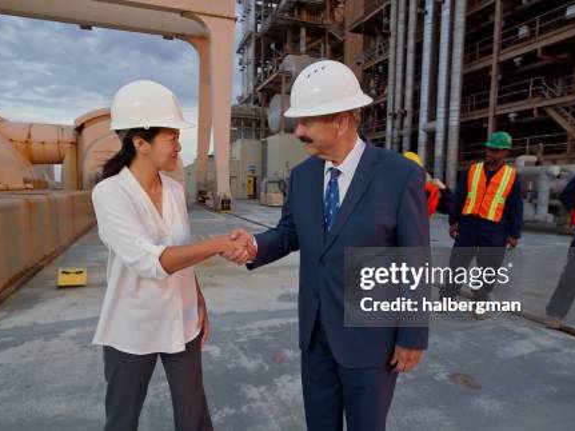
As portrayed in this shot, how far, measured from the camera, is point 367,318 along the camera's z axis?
1522 mm

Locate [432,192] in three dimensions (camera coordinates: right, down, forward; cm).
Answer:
(163, -26, 441)

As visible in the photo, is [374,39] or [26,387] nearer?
[26,387]

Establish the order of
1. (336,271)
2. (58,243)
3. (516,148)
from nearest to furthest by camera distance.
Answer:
1. (336,271)
2. (58,243)
3. (516,148)

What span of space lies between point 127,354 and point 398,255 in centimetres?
114

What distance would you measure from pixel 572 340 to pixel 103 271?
5.53 metres

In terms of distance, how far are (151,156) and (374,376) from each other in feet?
4.12

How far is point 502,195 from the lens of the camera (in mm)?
3876

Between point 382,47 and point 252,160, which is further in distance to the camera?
point 252,160

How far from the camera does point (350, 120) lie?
1560 mm

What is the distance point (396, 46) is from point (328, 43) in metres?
9.07

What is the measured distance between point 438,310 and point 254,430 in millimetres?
2731

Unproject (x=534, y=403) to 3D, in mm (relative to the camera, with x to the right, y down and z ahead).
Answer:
(1498, 1145, 2406)

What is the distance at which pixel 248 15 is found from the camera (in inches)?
1268

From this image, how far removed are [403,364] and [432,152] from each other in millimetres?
18334

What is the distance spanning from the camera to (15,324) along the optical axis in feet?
11.1

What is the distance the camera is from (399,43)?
64.1ft

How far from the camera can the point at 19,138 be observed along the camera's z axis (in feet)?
39.8

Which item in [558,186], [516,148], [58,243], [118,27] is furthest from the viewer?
[516,148]

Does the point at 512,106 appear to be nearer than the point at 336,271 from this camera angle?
No

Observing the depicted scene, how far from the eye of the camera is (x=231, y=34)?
13.7 metres

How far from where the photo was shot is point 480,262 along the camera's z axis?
417 cm

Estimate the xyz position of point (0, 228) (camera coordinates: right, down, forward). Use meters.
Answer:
(-3.16, 0.15, 4.09)
